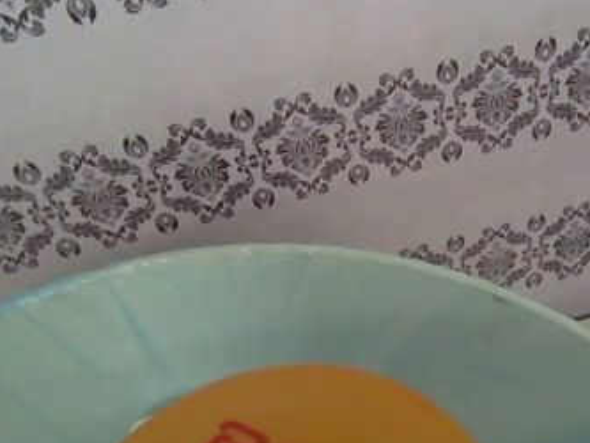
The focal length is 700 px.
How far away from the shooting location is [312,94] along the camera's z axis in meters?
0.39

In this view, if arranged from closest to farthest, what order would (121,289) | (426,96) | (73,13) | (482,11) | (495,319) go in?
1. (495,319)
2. (121,289)
3. (73,13)
4. (482,11)
5. (426,96)

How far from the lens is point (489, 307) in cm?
17.5

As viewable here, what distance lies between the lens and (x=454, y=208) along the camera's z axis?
1.497 ft

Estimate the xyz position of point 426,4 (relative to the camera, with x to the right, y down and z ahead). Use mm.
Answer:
(70, -115, 367)

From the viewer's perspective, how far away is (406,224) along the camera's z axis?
45.7 centimetres

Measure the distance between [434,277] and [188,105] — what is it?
0.23m

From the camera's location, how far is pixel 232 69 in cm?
37.3

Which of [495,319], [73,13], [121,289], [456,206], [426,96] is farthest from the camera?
[456,206]

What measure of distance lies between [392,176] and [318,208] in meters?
0.05

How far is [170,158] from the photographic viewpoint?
399mm

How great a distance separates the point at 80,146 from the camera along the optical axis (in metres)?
0.39

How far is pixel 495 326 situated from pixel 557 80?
10.97 inches

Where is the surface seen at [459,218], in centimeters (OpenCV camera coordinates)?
(11.1, -0.2, 46.2)

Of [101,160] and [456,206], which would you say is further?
[456,206]

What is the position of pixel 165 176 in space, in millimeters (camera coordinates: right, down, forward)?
(-73, -25, 405)

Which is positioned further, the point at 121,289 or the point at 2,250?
the point at 2,250

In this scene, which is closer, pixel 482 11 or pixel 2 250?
pixel 482 11

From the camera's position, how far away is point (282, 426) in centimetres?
6.8

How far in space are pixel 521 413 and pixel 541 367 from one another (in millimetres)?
18

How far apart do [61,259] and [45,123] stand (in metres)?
0.09

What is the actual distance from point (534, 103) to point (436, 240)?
4.38 inches

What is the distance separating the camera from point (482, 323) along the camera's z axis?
179 mm
